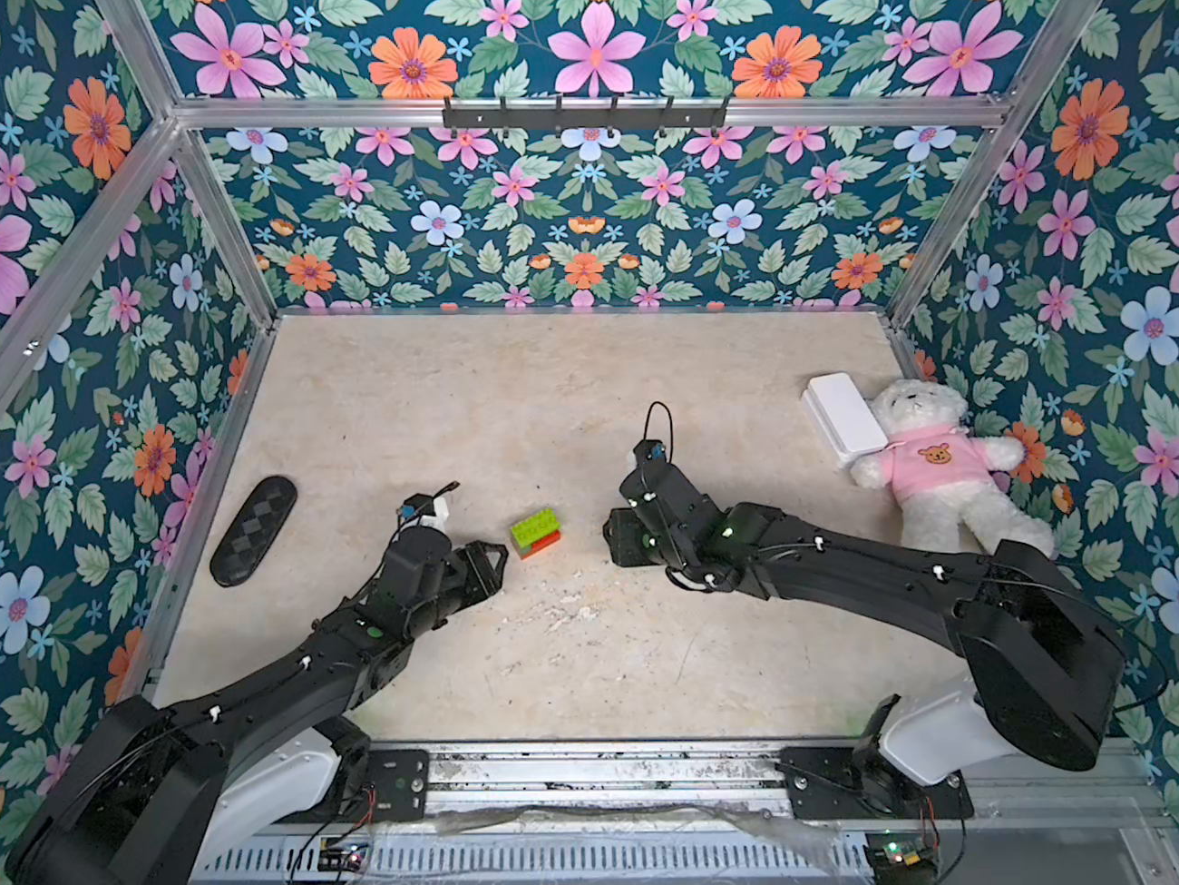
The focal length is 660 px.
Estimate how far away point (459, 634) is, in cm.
86.7
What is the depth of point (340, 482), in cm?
101.2
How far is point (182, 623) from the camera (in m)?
0.880
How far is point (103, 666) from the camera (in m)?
0.840
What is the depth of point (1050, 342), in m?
0.907
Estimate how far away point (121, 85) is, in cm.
87.1
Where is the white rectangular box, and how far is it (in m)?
(841, 411), 1.034 m
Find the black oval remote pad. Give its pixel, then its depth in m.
(271, 502), 0.951 m
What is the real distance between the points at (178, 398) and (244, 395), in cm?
15.6
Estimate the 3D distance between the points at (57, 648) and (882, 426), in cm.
112.0
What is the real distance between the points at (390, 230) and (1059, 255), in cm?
98.1
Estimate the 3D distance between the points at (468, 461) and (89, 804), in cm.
65.0
